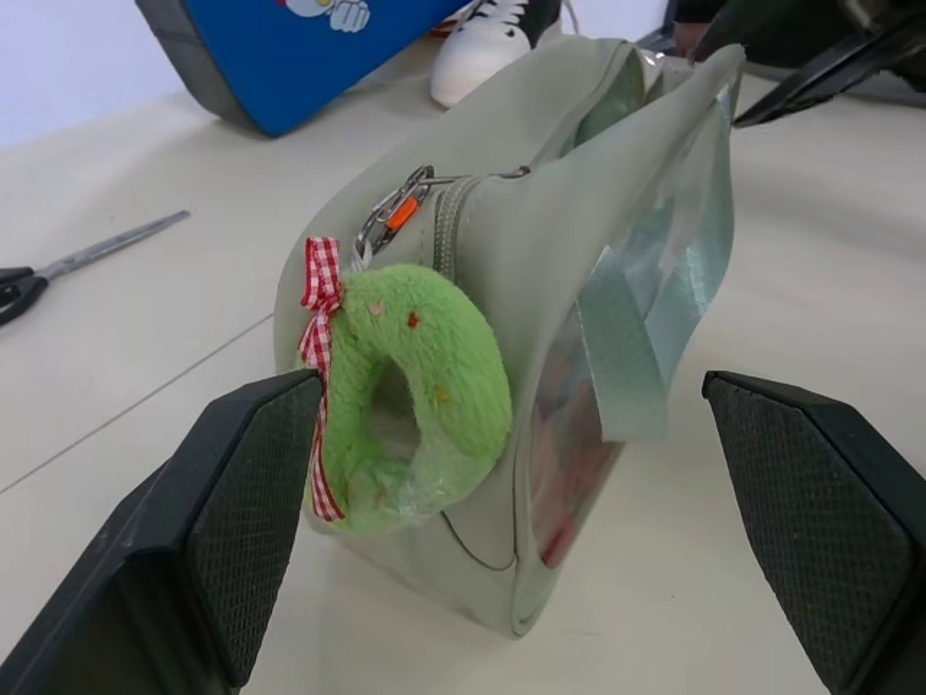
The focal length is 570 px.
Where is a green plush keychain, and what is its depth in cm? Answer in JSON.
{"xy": [402, 317], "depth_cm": 11.6}
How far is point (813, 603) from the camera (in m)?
0.072
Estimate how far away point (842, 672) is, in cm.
6.7
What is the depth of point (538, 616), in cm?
20.7
